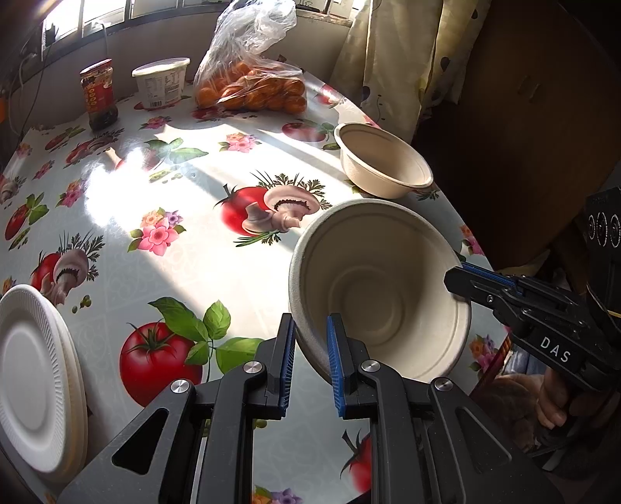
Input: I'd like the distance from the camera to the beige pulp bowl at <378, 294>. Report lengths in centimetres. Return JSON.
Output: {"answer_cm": 18.1}
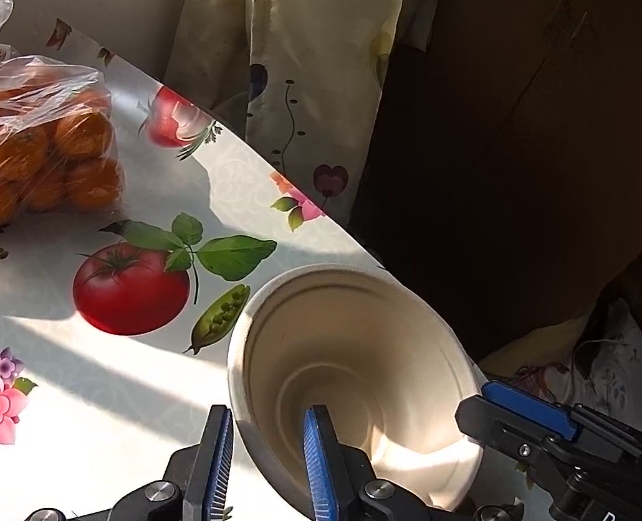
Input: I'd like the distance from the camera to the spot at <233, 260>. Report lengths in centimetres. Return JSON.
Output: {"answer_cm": 23.8}
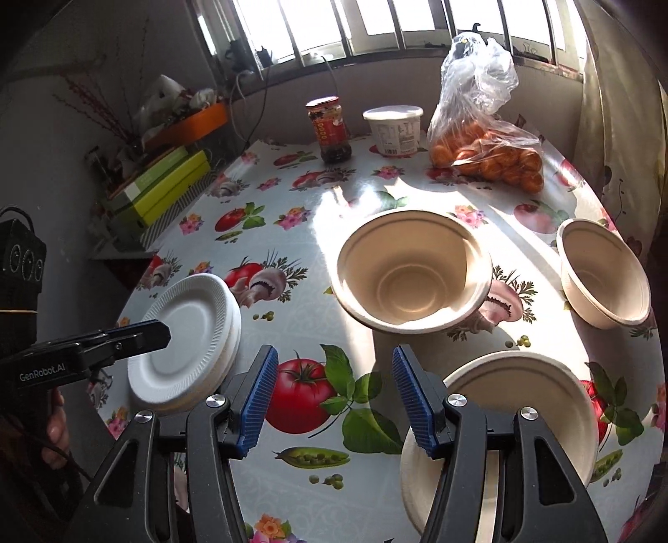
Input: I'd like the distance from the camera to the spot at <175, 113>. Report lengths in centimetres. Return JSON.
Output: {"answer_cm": 55.5}
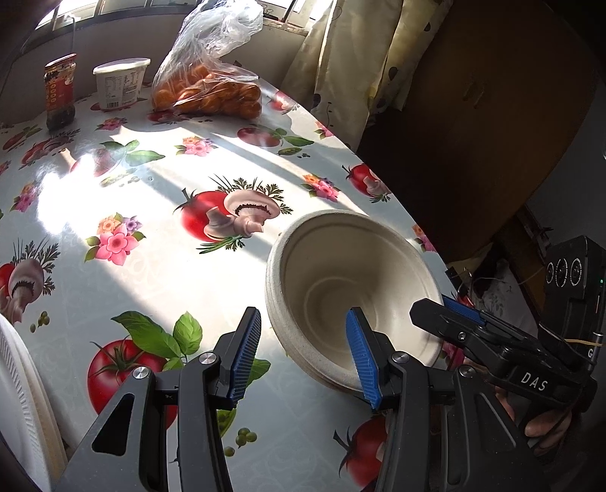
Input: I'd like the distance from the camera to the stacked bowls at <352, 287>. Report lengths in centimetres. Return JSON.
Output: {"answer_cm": 18.6}
